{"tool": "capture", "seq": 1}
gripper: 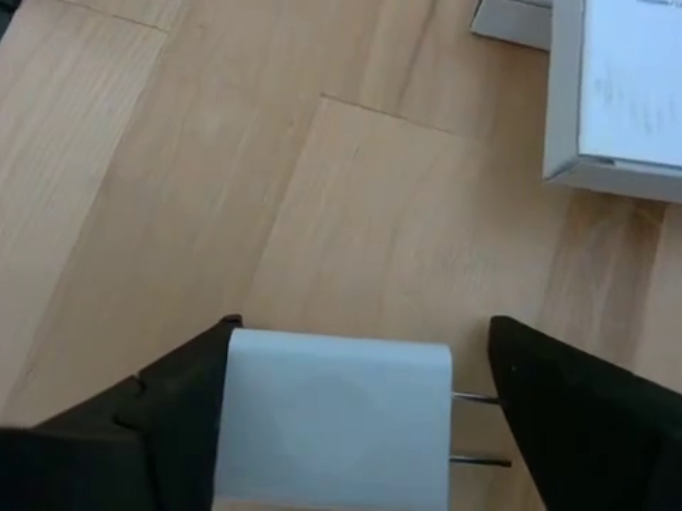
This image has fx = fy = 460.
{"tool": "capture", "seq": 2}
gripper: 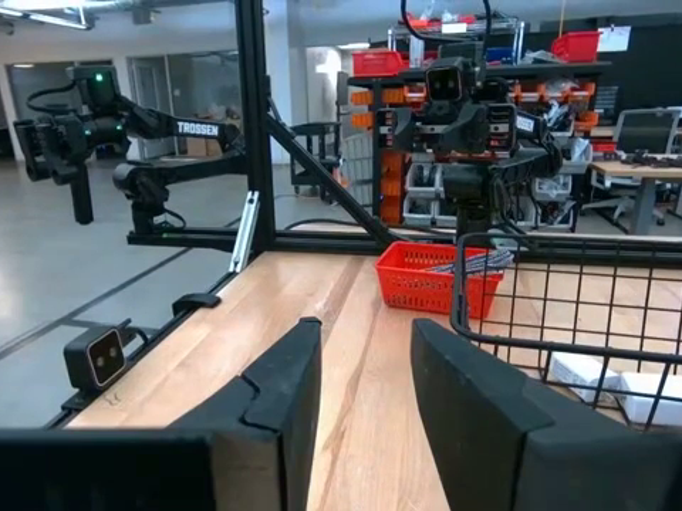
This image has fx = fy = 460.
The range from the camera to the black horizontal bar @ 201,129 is seventy-eight centimetres.
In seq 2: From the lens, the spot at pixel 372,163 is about two hundred sixty-six centimetres away.
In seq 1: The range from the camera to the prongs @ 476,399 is eleven centimetres.
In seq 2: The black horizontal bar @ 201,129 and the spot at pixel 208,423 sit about eighty centimetres from each other.
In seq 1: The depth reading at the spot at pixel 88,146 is eleven centimetres.
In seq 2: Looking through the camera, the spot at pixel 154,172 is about eighty-one centimetres away.
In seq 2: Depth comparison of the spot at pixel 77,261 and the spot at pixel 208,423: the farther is the spot at pixel 77,261.
